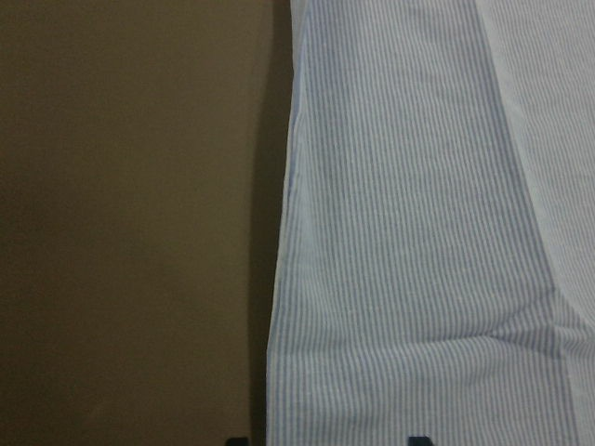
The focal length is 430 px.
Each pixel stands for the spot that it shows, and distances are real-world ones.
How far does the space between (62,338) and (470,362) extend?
0.163m

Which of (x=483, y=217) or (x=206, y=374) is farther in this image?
(x=483, y=217)

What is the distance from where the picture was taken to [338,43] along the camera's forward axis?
0.710 feet

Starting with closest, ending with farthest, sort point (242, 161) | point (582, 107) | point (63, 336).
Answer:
1. point (63, 336)
2. point (242, 161)
3. point (582, 107)

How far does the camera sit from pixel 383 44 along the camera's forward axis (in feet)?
0.727

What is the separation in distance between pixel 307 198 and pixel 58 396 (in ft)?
0.397

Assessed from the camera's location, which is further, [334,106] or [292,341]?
[334,106]

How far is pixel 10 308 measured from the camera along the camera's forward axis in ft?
0.513

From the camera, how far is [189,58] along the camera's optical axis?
199 mm

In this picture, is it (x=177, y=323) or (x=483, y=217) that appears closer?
(x=177, y=323)

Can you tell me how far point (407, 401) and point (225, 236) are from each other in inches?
3.95

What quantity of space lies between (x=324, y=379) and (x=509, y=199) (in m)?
0.124

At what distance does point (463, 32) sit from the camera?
0.765 feet

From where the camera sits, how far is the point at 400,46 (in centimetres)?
22.3

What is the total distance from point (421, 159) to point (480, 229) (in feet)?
0.142

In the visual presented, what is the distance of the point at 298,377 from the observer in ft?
0.556

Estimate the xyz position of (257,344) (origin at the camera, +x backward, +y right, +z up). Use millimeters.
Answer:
(-171, -16, -47)

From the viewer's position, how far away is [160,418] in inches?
6.18

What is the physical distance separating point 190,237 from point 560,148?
19.5 cm

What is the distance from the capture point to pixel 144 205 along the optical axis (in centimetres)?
17.6

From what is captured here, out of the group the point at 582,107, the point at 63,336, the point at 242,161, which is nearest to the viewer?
the point at 63,336

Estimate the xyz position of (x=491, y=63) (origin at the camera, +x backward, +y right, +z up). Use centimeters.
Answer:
(-22.9, 10.3, 8.6)

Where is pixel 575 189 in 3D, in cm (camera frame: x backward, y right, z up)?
(-22.4, 14.5, 1.9)
